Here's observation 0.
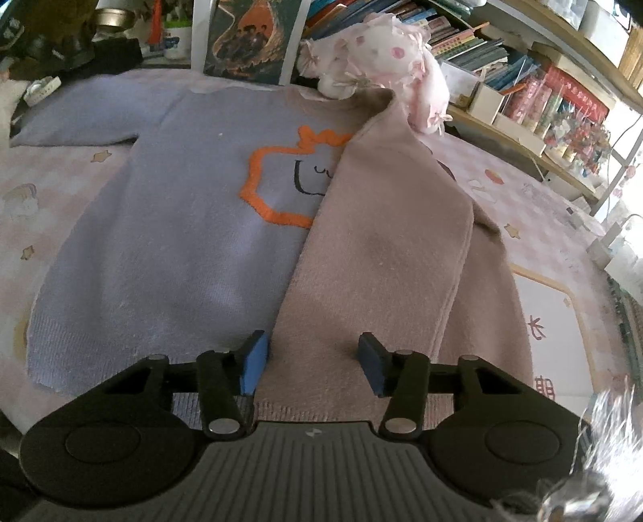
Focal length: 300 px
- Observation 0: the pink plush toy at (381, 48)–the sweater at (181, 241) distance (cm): 37.8
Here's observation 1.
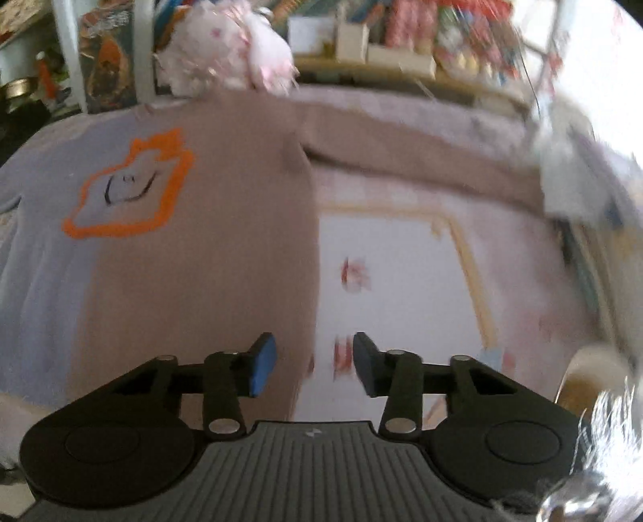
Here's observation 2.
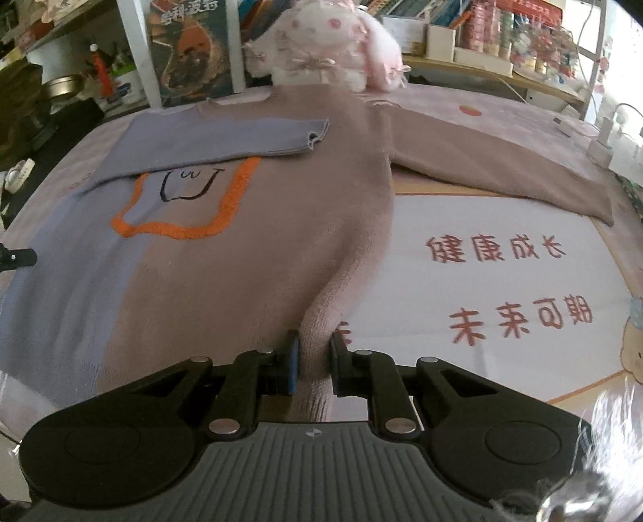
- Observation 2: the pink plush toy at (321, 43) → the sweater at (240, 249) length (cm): 34.0
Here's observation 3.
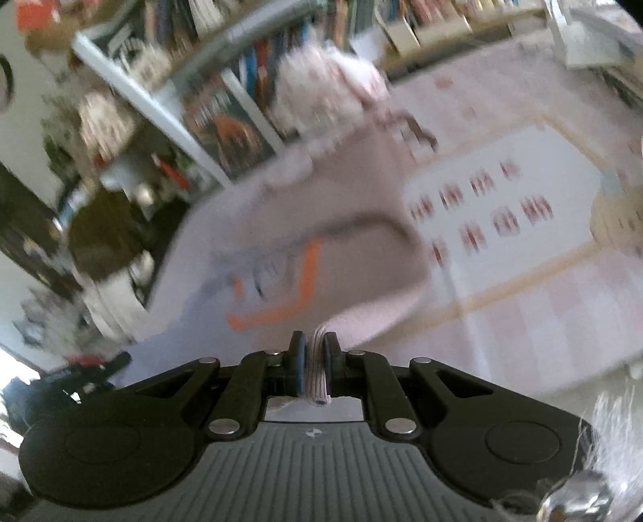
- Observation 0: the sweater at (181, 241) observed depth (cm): 19.1
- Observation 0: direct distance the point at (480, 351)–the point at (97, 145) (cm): 43.0
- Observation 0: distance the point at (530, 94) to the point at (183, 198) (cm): 63.1
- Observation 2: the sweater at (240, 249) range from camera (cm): 21.0
